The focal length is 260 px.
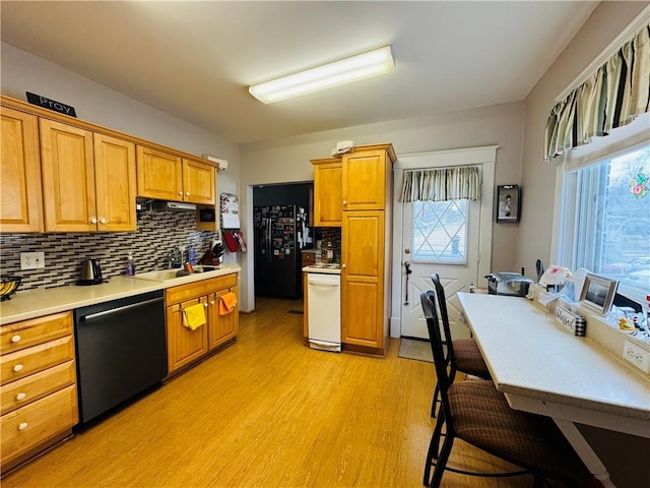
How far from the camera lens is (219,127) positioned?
135 inches

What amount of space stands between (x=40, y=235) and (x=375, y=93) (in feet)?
9.87

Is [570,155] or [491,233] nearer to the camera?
[570,155]

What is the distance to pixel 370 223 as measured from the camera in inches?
108

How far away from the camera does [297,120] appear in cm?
315

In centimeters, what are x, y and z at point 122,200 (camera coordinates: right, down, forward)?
(-171, -36, 223)

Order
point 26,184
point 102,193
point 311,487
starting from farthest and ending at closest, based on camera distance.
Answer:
point 102,193
point 26,184
point 311,487

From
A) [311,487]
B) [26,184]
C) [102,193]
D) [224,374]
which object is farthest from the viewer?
[224,374]

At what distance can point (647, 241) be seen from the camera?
129cm

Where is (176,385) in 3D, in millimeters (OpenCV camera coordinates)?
(-1299, 1237, 2312)

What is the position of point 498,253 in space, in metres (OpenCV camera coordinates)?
(1.86, 0.10, 2.84)

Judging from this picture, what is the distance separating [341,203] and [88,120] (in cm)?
244

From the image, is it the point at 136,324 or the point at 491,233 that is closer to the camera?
the point at 136,324

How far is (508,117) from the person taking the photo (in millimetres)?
2717

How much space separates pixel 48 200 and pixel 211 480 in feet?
6.73

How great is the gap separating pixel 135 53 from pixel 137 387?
252 cm

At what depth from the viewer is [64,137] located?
6.10 feet

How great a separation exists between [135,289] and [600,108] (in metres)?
3.16

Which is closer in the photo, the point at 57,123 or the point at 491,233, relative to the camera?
the point at 57,123

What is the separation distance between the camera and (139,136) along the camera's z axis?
2.72 m

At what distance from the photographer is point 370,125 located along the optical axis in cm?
326

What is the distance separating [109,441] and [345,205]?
8.51 ft

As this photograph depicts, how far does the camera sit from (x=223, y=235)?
149 inches
